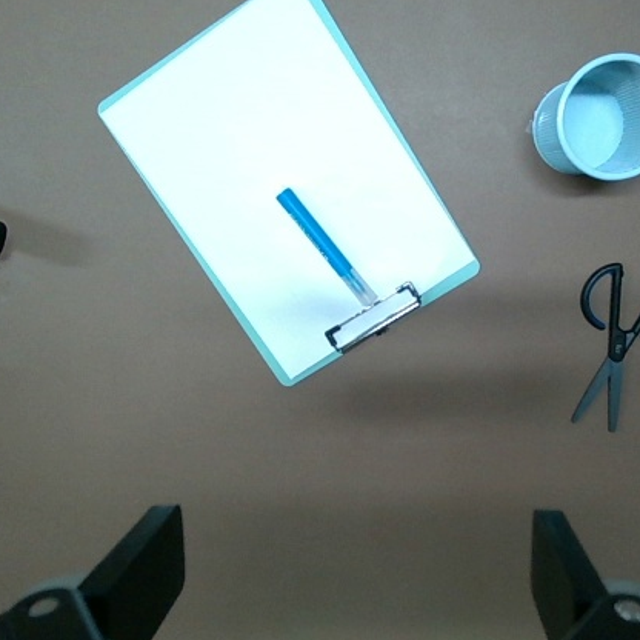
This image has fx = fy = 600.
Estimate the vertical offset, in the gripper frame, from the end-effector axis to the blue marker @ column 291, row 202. 111 mm up
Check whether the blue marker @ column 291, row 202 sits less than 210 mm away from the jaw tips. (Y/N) N
